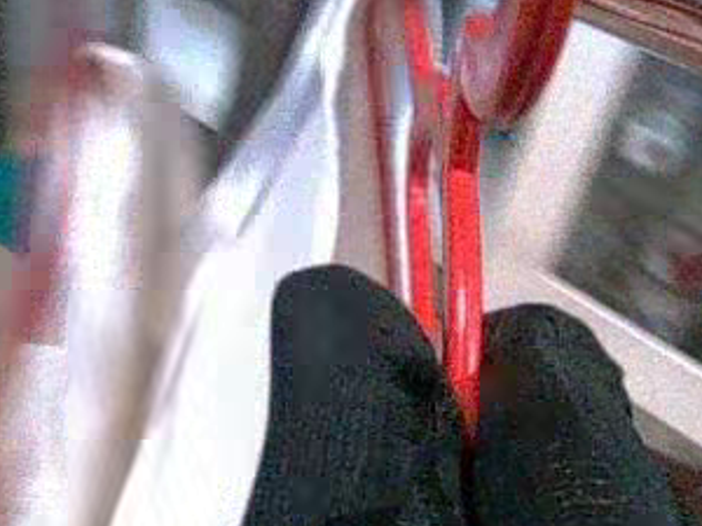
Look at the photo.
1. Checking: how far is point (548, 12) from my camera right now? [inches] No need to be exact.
3 inches
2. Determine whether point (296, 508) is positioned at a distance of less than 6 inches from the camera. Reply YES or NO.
YES
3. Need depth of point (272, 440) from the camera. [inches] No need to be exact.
3 inches
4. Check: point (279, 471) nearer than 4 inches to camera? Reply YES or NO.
YES
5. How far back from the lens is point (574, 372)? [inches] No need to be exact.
3 inches
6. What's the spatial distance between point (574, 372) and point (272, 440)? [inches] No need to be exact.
1 inch
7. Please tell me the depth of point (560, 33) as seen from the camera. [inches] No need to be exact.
3 inches
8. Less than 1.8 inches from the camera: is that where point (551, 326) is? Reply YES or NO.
NO
